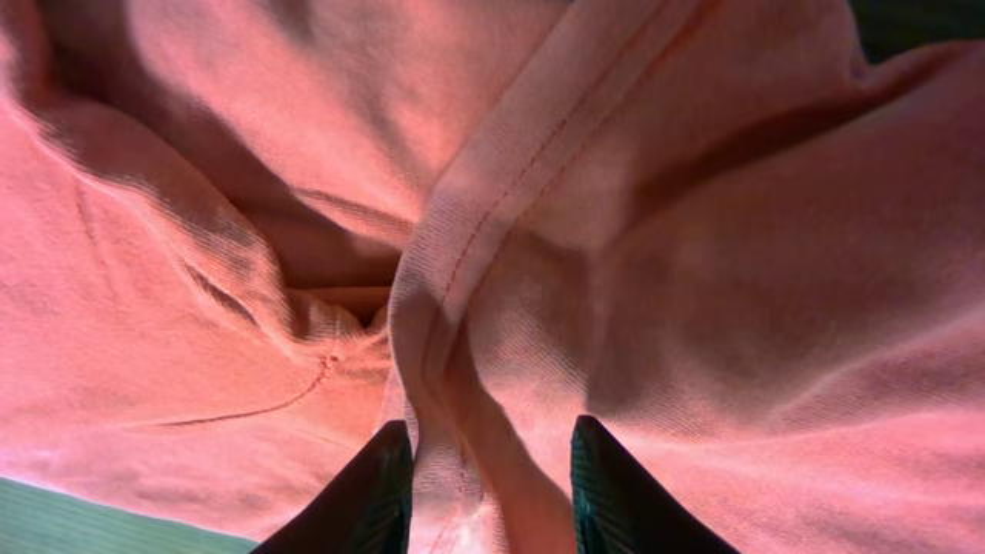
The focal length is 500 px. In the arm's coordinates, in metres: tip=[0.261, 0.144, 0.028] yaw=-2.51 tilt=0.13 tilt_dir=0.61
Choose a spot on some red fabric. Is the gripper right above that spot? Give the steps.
Red fabric: at (665, 197)
Spot straight below the gripper: (498, 397)
Offset right in the picture ≈ 0.032 m
Offset up in the picture ≈ 0.044 m
Picture right, in the arm's axes = (cos(yaw), sin(yaw)) = (cos(-2.51), sin(-2.51)) = (-0.807, -0.590)
Picture up, in the arm's axes = (-sin(yaw), cos(yaw)) = (0.590, -0.807)
Move = offset right × picture right + offset up × picture up = 0.032 × (-0.807, -0.590) + 0.044 × (0.590, -0.807) = (0.000, -0.054) m
New position = tip + move = (0.261, 0.144) + (0.000, -0.054) = (0.261, 0.090) m
Distance to move = √(0.000² + (-0.054)²) = 0.054 m
Lined up (within 0.02 m)? 0.054 ≥ 0.02, so no
